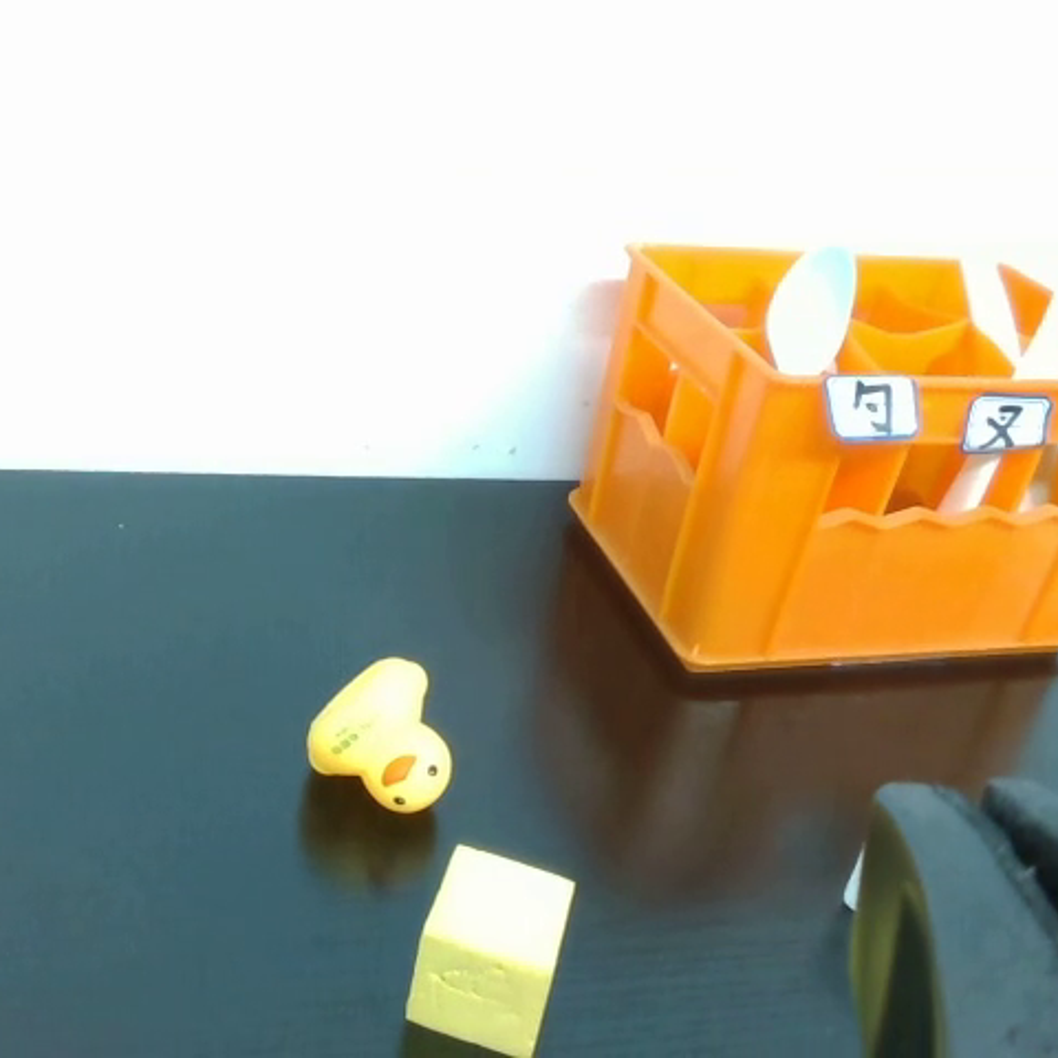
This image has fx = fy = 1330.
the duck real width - 4 cm.
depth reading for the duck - 44 cm.
